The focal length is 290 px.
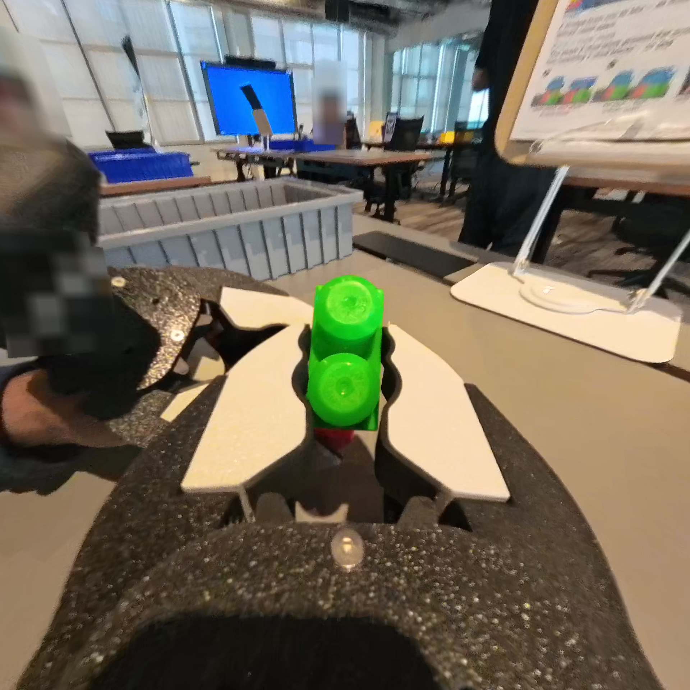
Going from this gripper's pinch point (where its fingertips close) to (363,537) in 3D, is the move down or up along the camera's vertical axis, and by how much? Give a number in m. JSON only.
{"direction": "down", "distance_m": 0.042}

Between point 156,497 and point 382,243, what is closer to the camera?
point 156,497

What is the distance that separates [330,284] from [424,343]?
217mm

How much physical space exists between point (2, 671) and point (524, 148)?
609 millimetres

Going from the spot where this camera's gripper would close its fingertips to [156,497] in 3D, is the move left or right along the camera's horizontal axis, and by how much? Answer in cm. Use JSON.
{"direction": "left", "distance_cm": 4.0}

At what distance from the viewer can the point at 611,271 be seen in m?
1.88

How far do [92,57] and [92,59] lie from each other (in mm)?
32

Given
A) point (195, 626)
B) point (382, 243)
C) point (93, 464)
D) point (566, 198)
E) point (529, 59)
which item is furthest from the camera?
point (566, 198)

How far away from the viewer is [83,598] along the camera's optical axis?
0.05 meters

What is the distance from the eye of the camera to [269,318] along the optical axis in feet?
0.58

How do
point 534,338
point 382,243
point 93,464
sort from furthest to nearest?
point 382,243, point 534,338, point 93,464

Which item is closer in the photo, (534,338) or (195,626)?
(195,626)

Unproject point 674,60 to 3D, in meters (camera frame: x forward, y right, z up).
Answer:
(0.271, 0.308, 0.266)

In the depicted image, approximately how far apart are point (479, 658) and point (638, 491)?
221mm

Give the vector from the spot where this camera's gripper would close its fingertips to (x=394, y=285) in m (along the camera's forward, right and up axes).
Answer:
(0.277, 0.071, 0.078)

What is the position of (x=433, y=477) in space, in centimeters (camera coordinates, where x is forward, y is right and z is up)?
(6.6, 2.0, -3.0)

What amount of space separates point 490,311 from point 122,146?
11.495 feet

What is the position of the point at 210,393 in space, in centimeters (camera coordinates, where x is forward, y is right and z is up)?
(8.6, -4.0, -1.4)

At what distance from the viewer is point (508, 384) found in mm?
257

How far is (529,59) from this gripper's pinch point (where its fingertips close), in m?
0.47

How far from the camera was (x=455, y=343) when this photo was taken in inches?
12.11

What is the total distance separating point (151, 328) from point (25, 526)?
0.15m

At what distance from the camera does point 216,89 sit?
15.239 feet

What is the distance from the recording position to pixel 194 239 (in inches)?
14.04

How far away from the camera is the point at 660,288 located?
1661mm

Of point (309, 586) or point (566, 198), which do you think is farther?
point (566, 198)

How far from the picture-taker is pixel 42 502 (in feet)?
0.61
